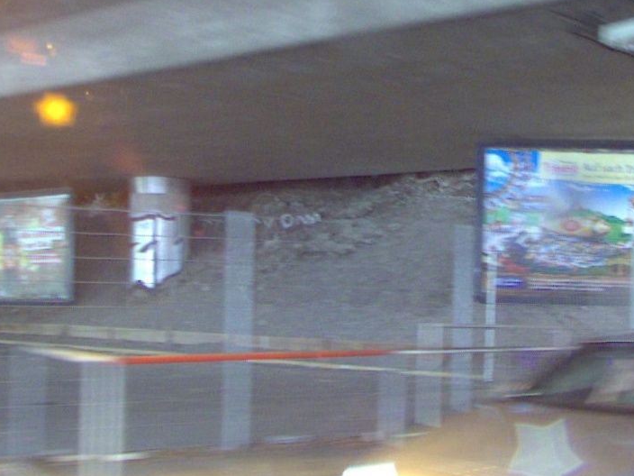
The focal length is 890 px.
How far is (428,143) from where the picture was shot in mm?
17789

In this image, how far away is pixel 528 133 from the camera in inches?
652

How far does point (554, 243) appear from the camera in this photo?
1654cm

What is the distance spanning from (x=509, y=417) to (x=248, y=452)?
3640 mm

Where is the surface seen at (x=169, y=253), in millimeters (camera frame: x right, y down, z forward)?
(-3847, 396, 23029)

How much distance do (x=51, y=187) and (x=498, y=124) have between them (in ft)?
40.9

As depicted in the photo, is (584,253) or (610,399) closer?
(610,399)

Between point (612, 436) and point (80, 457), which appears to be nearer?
point (612, 436)

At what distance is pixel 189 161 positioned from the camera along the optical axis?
67.8 feet

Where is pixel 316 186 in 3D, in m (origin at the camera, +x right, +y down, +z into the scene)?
(-0.03, -1.45, 26.61)

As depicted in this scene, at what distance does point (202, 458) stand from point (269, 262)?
14880 mm

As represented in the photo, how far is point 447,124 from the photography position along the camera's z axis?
15.7 metres

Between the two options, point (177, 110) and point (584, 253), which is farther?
point (584, 253)

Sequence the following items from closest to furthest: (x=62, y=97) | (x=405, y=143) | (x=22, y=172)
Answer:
(x=62, y=97) → (x=405, y=143) → (x=22, y=172)

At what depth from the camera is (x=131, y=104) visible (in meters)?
14.0

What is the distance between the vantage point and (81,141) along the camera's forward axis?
58.4ft

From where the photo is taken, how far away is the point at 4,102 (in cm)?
1381

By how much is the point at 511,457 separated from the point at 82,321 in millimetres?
18176

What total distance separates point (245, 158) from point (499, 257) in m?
6.37

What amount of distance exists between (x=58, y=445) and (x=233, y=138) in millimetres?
9952

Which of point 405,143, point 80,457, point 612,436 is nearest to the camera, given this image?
point 612,436

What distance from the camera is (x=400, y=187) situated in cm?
2423

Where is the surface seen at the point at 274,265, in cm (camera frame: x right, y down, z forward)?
(-108, 68, 2224)
